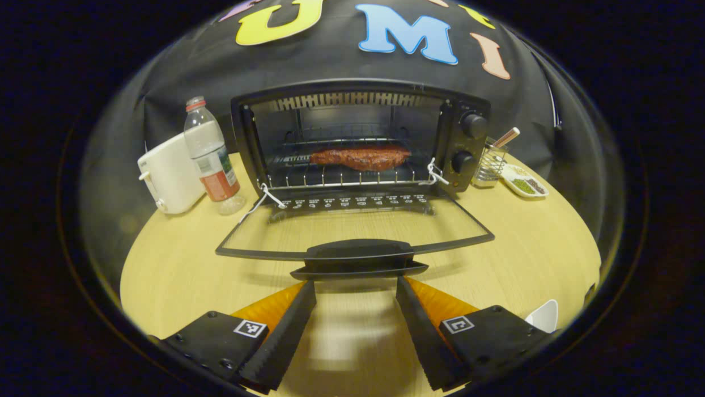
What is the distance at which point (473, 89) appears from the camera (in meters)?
0.446

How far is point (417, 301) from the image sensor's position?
9.5 cm

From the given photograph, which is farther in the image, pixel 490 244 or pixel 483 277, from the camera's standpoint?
pixel 490 244

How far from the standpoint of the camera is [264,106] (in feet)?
0.592

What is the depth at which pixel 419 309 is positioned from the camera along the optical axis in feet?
0.281

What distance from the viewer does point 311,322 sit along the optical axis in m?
0.137

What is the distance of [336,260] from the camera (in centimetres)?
12.8

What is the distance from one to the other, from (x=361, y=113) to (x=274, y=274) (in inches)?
17.78

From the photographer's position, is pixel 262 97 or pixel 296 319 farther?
pixel 262 97

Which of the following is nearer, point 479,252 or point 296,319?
point 296,319

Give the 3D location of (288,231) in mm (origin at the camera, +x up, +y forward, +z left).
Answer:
(-54, 246, 92)

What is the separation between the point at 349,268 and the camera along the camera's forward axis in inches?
5.20

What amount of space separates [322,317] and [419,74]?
0.704 m

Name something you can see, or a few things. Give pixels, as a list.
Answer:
- electric oven (361, 142)
- table (531, 261)

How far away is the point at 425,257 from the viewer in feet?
0.676

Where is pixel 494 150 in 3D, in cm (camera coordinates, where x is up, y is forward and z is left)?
(11.0, 26.3, -27.9)

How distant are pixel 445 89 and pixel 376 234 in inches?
9.47

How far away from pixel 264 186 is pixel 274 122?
0.133 m
